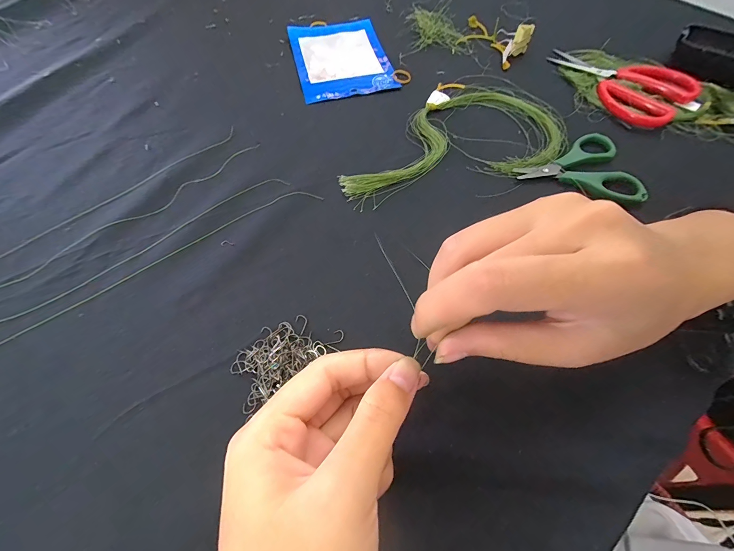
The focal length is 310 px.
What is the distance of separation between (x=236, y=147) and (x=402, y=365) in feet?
0.815

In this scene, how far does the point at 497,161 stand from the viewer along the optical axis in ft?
0.883

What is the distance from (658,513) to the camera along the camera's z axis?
0.318m

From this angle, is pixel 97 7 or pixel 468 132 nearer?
pixel 468 132

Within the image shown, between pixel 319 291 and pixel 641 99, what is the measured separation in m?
0.357

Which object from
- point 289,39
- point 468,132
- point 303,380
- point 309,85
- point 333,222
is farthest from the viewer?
point 289,39

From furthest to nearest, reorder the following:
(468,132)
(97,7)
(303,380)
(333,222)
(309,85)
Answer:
(97,7), (309,85), (468,132), (333,222), (303,380)

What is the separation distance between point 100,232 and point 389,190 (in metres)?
0.228

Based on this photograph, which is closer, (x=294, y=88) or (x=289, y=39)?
(x=294, y=88)

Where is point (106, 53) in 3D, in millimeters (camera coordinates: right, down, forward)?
(-292, -249, 348)

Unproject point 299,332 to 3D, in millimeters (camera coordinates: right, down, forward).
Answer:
(-43, 36, 199)

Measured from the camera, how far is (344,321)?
0.667ft

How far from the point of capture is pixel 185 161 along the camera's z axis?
26.9cm

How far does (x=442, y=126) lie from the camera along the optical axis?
0.947ft

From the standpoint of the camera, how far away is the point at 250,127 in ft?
0.947

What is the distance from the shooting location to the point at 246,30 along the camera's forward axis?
37.3 centimetres

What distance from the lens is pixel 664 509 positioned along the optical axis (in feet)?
1.105

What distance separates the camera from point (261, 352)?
0.624ft

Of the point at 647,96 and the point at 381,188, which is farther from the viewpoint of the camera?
the point at 647,96

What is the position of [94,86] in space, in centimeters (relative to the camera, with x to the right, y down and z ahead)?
(-28.1, -19.5, 32.0)

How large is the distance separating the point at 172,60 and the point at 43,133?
144mm

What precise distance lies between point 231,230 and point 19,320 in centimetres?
14.4

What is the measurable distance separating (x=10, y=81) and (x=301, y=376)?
47.0 cm
